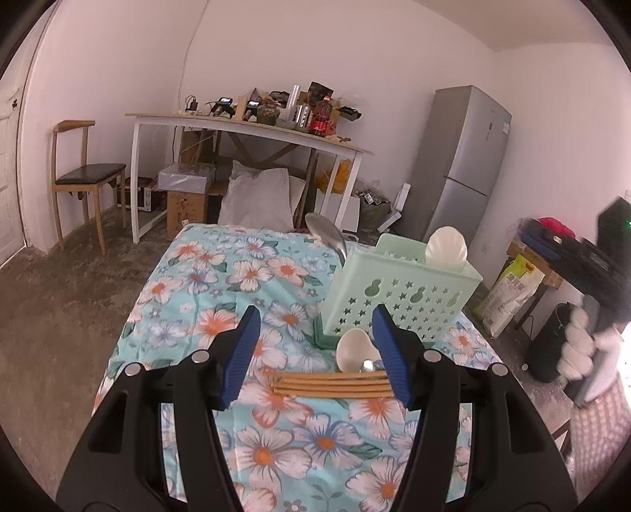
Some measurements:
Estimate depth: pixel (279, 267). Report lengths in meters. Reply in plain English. The distance from the camera to pixel (279, 267) is 0.37m.
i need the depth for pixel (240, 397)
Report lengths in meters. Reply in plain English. Pixel (240, 397) has a depth from the camera of 0.18m.
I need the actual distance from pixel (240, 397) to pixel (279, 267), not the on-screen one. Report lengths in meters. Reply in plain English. The Euclidean distance from pixel (240, 397) to pixel (279, 267) measures 0.22m.
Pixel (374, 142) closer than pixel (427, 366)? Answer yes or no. No.
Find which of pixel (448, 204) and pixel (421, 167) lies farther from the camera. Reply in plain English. Between pixel (421, 167) and pixel (448, 204), the one that lies farther from the camera is pixel (421, 167).
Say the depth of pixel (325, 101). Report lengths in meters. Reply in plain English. By my estimate, pixel (325, 101) is 1.29m from the camera.
